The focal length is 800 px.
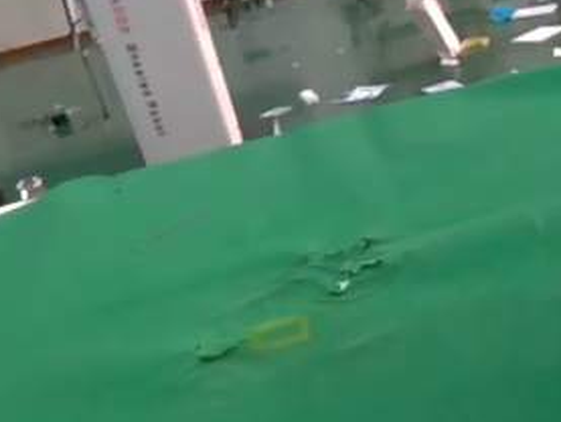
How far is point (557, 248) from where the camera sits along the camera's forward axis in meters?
0.464

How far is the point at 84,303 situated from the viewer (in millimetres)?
581

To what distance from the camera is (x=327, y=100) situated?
3.929 metres

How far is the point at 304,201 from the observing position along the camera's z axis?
655mm

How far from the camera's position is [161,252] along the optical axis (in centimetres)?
63.1

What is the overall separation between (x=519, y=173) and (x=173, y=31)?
6.255 ft

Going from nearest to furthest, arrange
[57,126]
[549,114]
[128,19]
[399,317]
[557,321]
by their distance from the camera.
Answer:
[557,321]
[399,317]
[549,114]
[128,19]
[57,126]

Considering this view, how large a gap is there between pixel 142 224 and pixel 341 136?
0.211m

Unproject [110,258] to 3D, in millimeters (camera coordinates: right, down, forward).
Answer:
(-131, 39, 650)

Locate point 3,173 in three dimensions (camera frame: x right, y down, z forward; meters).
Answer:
(-1.361, -0.174, 4.230)

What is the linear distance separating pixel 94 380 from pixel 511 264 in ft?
0.832

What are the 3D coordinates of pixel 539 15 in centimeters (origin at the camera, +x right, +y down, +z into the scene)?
(147.3, -111.5, 448.4)

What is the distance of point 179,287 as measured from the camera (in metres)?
0.564

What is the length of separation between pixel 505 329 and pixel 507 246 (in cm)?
9.6

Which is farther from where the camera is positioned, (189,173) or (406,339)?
(189,173)

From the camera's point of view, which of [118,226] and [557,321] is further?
[118,226]

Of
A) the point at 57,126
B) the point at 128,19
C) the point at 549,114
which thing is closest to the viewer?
the point at 549,114

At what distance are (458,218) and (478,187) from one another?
51mm

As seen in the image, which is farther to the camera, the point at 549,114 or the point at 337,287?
the point at 549,114

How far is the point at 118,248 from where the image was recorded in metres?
0.664

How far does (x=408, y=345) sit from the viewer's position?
41.4 cm

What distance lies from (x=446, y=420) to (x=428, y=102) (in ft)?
1.690

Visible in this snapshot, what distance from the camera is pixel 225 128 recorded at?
2.483 metres
